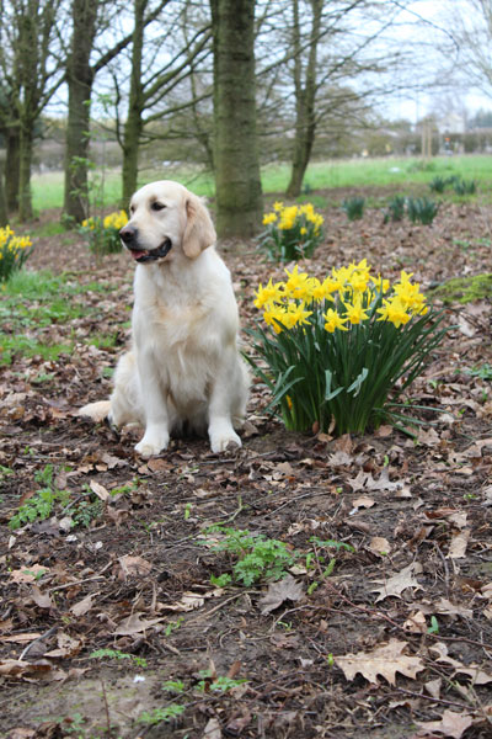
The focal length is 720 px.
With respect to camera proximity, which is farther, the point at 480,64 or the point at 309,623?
the point at 480,64

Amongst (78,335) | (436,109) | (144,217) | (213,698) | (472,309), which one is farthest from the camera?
(436,109)

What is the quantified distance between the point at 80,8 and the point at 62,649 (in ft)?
44.0

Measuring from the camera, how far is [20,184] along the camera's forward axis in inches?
784

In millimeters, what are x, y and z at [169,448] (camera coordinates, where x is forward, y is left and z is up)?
(4102, 435, -449)

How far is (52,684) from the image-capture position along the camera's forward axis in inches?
79.0

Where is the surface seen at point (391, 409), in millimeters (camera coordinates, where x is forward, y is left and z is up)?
(4000, -805, -221)

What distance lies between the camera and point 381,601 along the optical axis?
2309 millimetres

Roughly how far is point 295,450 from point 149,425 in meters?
0.91

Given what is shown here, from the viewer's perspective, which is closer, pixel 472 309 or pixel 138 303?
pixel 138 303

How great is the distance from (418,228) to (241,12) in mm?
3710

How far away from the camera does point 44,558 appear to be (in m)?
2.81

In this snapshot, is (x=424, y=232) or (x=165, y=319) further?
(x=424, y=232)

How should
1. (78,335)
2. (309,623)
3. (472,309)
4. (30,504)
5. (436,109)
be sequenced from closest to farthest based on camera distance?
(309,623)
(30,504)
(472,309)
(78,335)
(436,109)

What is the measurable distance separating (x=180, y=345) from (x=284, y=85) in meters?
14.5

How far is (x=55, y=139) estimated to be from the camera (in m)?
24.5

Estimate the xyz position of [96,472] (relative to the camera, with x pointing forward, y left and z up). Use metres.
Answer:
(3.74, 0.77, -0.53)

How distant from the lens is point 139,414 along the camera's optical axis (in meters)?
4.37

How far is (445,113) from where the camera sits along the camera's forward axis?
4144cm

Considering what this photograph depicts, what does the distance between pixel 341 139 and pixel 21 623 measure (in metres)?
19.8

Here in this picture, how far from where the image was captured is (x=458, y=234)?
9.49 meters

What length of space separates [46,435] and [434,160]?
1231 inches

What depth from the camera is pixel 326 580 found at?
7.98 feet
